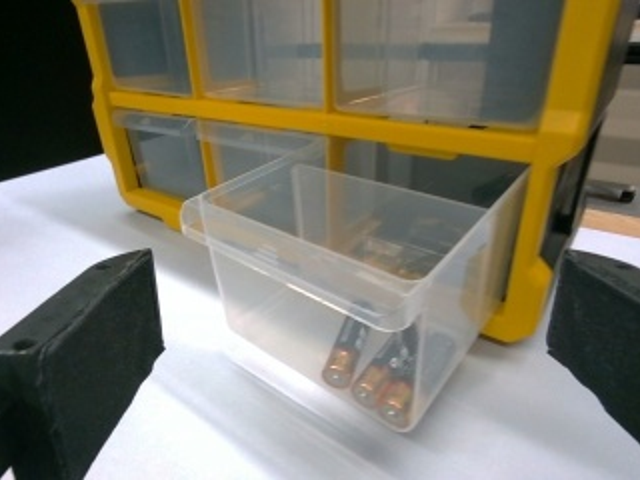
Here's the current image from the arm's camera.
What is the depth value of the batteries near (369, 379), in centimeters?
That's 17.4 centimeters.
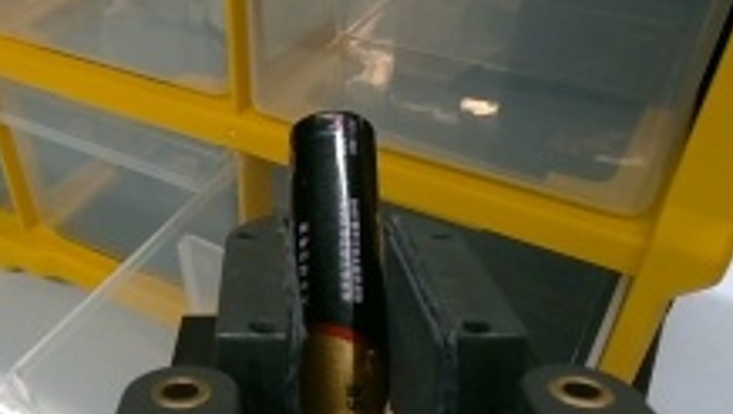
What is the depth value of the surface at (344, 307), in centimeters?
That's 8.4 centimeters.
